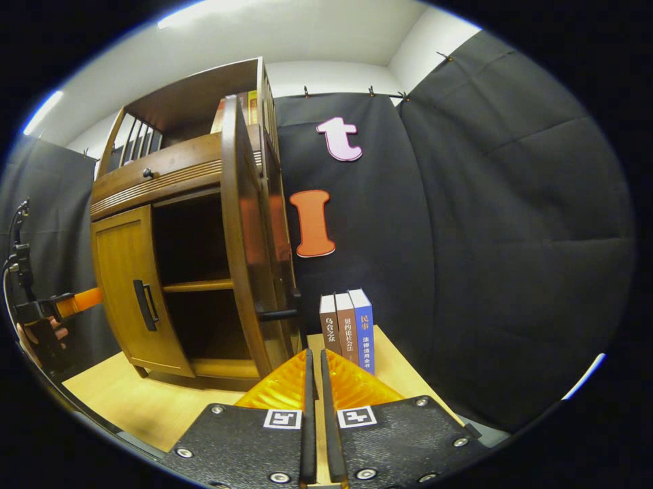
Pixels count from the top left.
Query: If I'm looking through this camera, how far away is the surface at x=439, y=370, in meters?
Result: The depth is 0.921 meters.
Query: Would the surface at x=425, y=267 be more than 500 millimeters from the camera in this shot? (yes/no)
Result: Yes
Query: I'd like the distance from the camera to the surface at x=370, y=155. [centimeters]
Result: Roughly 102.4 centimeters.
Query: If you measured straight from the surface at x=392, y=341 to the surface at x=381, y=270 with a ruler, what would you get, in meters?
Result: Just about 0.455 meters.
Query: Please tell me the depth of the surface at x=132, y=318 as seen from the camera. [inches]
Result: 15.9 inches, roughly.
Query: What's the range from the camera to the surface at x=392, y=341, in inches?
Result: I'd say 40.4 inches.
